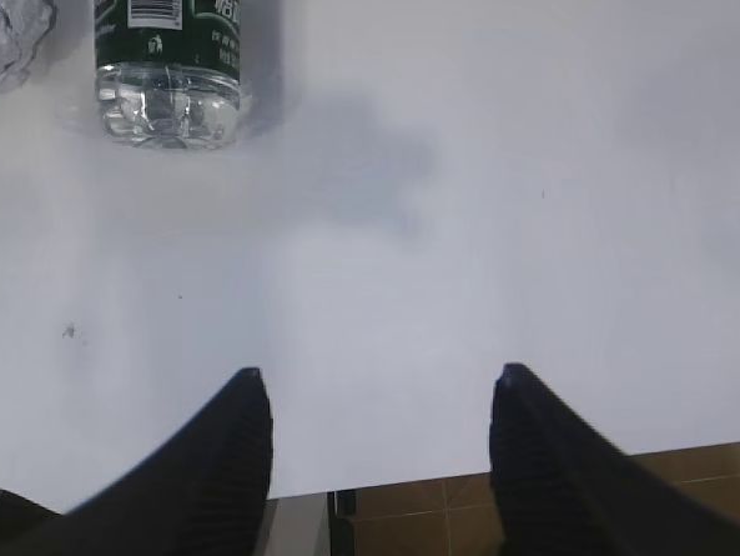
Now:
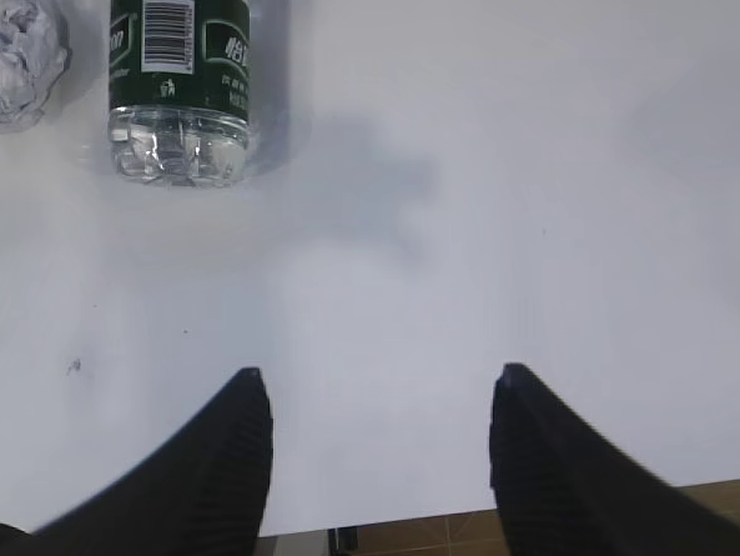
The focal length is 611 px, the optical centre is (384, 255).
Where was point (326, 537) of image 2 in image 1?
[325, 500]
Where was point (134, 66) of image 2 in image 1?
[120, 22]
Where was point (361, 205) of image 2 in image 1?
[357, 168]
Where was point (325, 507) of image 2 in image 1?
[323, 471]
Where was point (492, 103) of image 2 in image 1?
[491, 62]
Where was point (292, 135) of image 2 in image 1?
[286, 96]
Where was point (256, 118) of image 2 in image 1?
[247, 78]
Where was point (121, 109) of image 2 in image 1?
[108, 67]
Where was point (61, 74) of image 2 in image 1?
[47, 32]
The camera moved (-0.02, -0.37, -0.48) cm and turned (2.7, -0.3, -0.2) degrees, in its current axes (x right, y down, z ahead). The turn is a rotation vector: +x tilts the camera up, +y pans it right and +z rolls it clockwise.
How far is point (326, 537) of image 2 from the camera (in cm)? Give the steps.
In image 1: (325, 500)
Lens distortion: small
With the camera's turn undone = (325, 500) rotated by (-2.7, 0.3, 0.2) degrees = (326, 534)
Parallax in y = 534 - 537 = -3 px, too small to triangulate
Estimated depth ~ 100.9 cm
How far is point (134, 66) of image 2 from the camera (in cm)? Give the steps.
In image 1: (120, 22)
Lens distortion: small
With the camera's turn undone = (120, 22) rotated by (-2.7, 0.3, 0.2) degrees = (129, 54)
Parallax in y = 54 - 66 = -12 px
Pixels from centre = 54 - 255 = -201 px
Depth = (focal length * move down - pixels from centre * move ahead) / parallax = (611 * (-0.37) - (-201) * (-0.48)) / (-12) = (-226.07 - 96.48) / (-12) = -322.55 / (-12) = 26.9 cm
